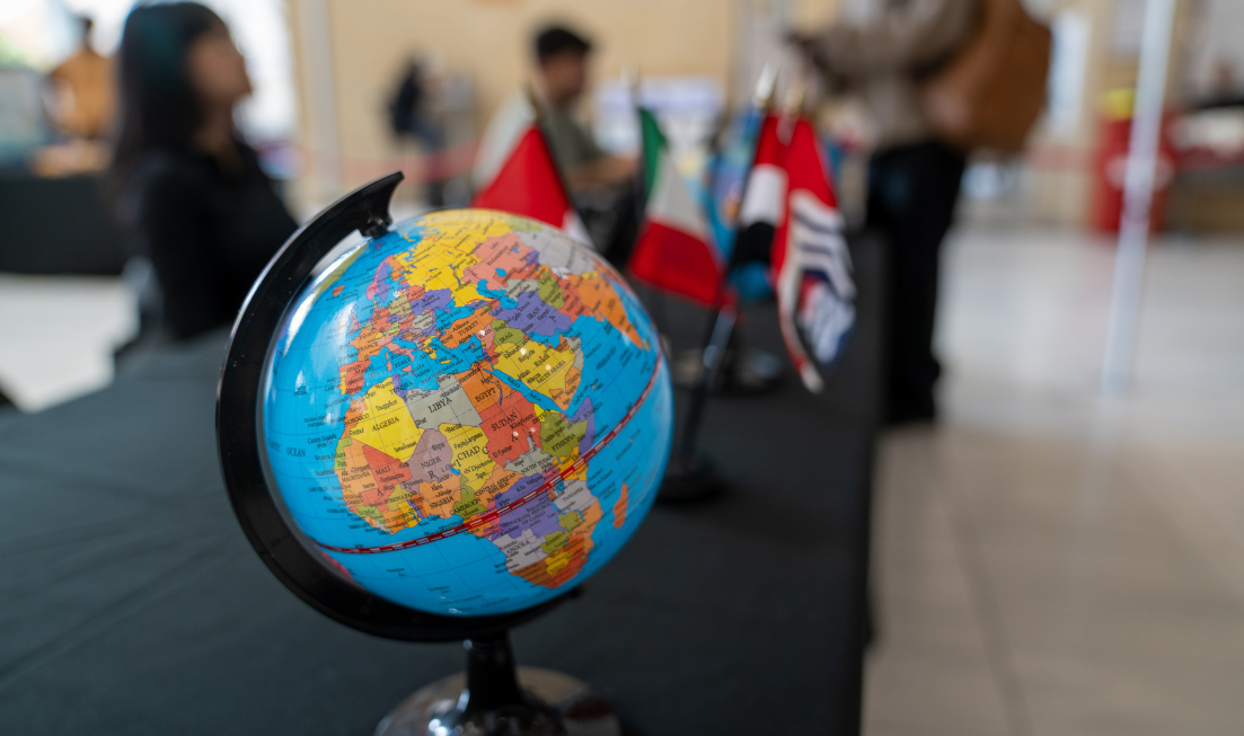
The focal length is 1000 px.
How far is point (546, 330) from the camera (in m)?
0.454
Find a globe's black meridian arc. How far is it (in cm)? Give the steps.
Pixel: (246, 436)
Edges: (276, 254), (354, 627)
Apparent span = √((354 − 276)² + (627 − 254)²) = 381 px
True span ≈ 18.1 cm
Distance from the camera = focal length × true span ÷ apparent span = 1000 × 18.1 ÷ 381 = 47.5 cm
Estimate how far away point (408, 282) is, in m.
0.453
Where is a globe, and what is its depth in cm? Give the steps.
Pixel: (467, 414)
Edges: (257, 429), (668, 396)
Apparent span = √((668 − 257)² + (429 − 396)²) = 412 px
True span ≈ 18.8 cm
Distance from the camera = focal length × true span ÷ apparent span = 1000 × 18.8 ÷ 412 = 45.6 cm
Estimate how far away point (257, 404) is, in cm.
47.4
